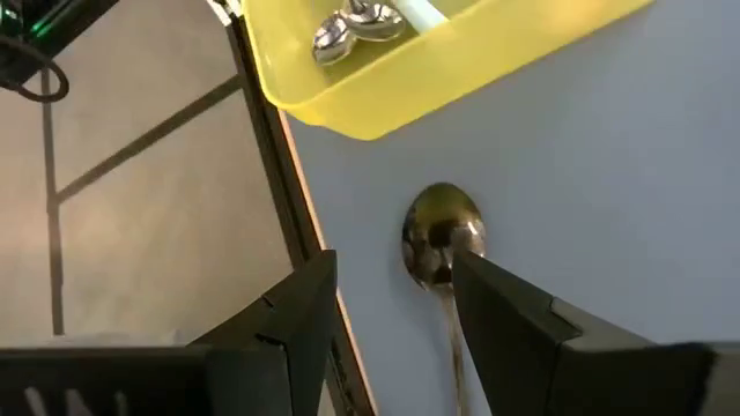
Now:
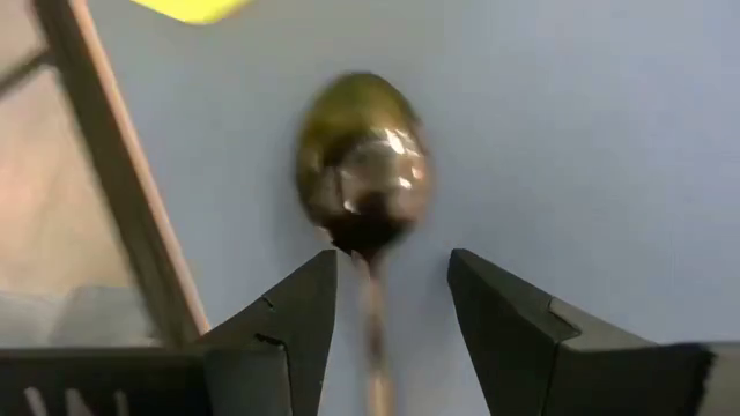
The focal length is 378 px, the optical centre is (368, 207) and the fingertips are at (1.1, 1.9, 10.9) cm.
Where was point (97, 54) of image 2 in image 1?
[298, 170]
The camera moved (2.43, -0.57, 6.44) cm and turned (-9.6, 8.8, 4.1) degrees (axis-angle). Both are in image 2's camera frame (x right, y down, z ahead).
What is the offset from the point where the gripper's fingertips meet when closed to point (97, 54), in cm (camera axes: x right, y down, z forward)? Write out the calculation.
Match in image 1: (298, 170)
Lens distortion: small
Without the rotation = (298, 170) rotated by (9.6, -8.8, -4.1) degrees = (227, 109)
Shift in x = 227 - 97 = 130 px
Pixels from centre = 227 - 368 = -141 px
Depth = (focal length * move right - pixels from centre * move ahead) / shift = (378 * 2.43 - (-141) * 6.44) / 130 = (918.54 - (-908.04)) / 130 = 1826.58 / 130 = 14.1 cm
Right of the camera = (x - centre x) * depth / focal length = (97 - 368) * 14.1 / 378 = -10.1 cm
Down from the camera = (y - centre y) * depth / focal length = (54 - 207) * 14.1 / 378 = -5.7 cm
From the fingertips = (right, down, depth) - fingertips = (-10.1, -5.7, 14.1) - (1.1, 1.9, 10.9) = (-11.2, -7.6, 3.2) cm
Between the fingers? no
